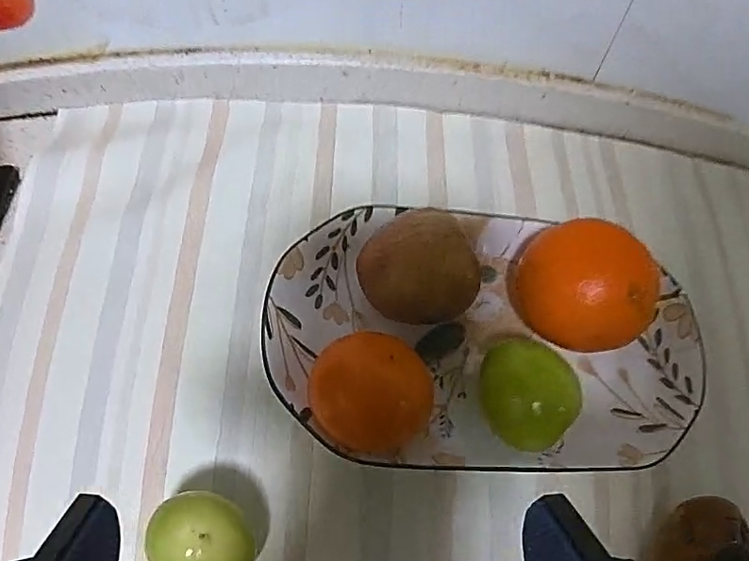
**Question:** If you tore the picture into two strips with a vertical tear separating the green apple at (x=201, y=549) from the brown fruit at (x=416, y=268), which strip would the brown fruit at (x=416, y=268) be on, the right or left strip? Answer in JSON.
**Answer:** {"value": "right"}

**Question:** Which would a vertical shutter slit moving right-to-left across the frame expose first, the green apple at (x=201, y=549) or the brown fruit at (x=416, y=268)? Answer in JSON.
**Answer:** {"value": "the brown fruit"}

